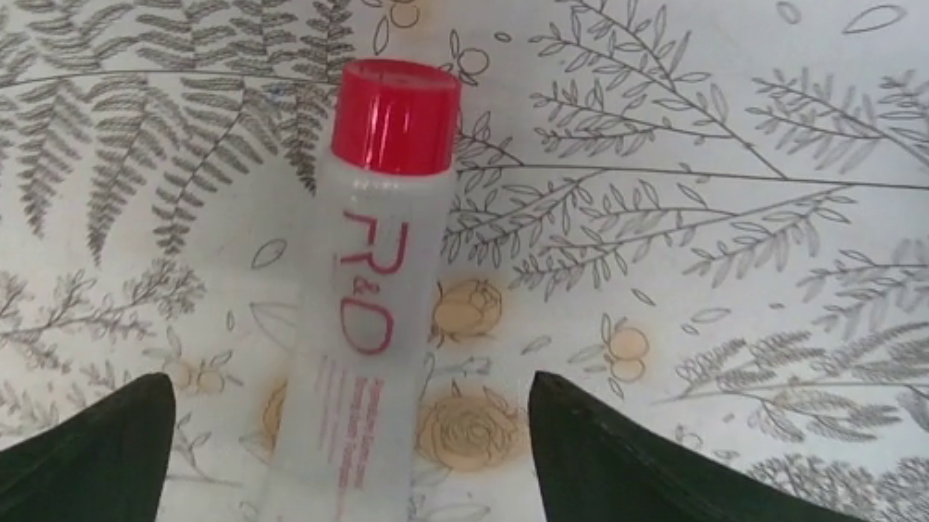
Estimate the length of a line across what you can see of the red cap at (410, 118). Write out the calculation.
Real size ≈ 2.5 cm
Edges: (337, 110), (453, 124)
Apparent size = sqrt((453 - 337)^2 + (124 - 110)^2) = 117 px
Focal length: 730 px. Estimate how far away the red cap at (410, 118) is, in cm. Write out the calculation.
Depth = focal length * real size / apparent size = 730 * 2.5 / 117 = 15.6 cm
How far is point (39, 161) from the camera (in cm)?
19.7
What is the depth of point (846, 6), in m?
0.158
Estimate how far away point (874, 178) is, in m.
0.171
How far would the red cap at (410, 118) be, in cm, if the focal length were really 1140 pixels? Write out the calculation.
Depth = focal length * real size / apparent size = 1140 * 2.5 / 117 = 24.4 cm
